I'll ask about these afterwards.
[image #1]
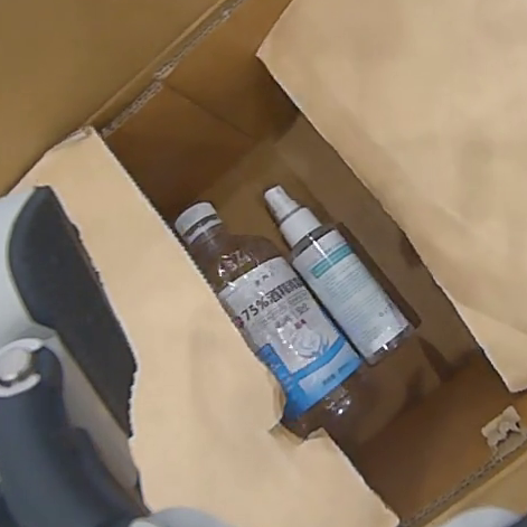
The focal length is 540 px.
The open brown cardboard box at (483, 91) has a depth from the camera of 24 centimeters.
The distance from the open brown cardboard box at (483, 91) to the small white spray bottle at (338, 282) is 17 centimeters.
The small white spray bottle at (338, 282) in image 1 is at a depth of 36 centimeters.
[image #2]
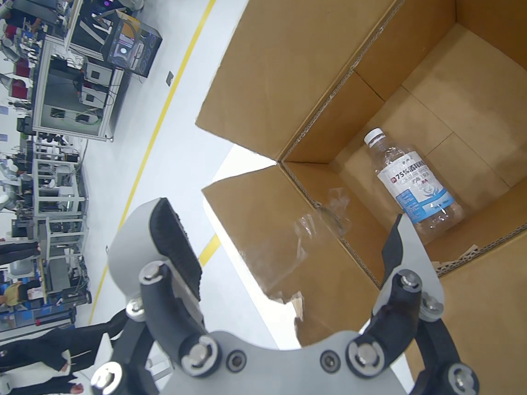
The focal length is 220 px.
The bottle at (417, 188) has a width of 6 centimeters.
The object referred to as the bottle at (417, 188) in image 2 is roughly 19 centimeters long.
